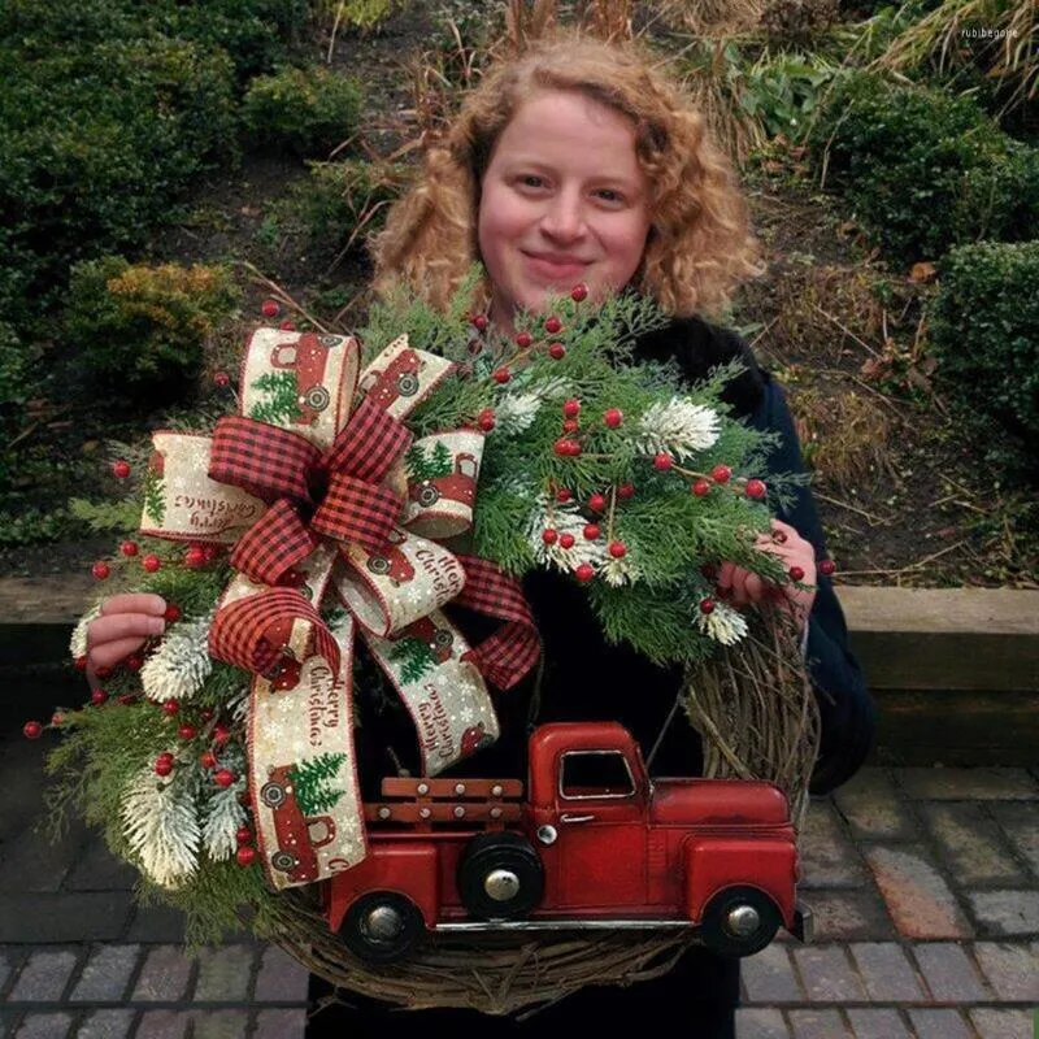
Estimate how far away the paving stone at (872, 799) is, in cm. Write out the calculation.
Opposite edges: (833, 802), (904, 803)
Actual size: about 22.8 cm
Size in pixels = sqrt((904 - 833)^2 + (803 - 802)^2) = 71 px
Focal length: about 1270 px
Depth = focal length * actual size / size in pixels = 1270 * 22.8 / 71 = 407.8 cm
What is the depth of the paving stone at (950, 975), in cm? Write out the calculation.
Opposite edges: (913, 947), (986, 998)
Actual size: about 23.7 cm
Size in pixels = sqrt((986 - 913)^2 + (998 - 947)^2) = 89 px
Depth = focal length * actual size / size in pixels = 1270 * 23.7 / 89 = 338.2 cm
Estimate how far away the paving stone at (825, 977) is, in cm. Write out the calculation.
Opposite edges: (799, 975), (858, 975)
Actual size: about 15.8 cm
Size in pixels = 858 - 799 = 59 px
Depth = focal length * actual size / size in pixels = 1270 * 15.8 / 59 = 340.1 cm
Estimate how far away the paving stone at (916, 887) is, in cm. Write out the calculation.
Opposite edges: (867, 851), (967, 935)
Actual size: about 37.9 cm
Size in pixels = sqrt((967 - 867)^2 + (935 - 851)^2) = 131 px
Depth = focal length * actual size / size in pixels = 1270 * 37.9 / 131 = 367.4 cm
